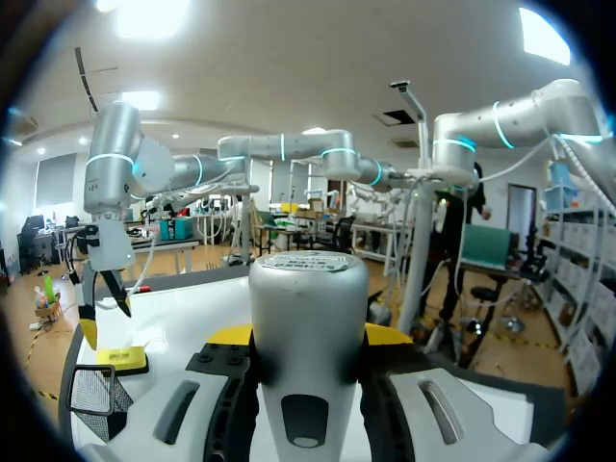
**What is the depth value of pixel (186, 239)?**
1.4 meters.

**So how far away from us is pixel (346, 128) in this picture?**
3.5 meters.

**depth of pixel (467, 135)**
0.4 meters.

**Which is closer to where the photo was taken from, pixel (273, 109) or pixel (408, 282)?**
Pixel (408, 282).

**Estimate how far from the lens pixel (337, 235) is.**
2.5 meters.

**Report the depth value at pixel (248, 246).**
2.4 meters.

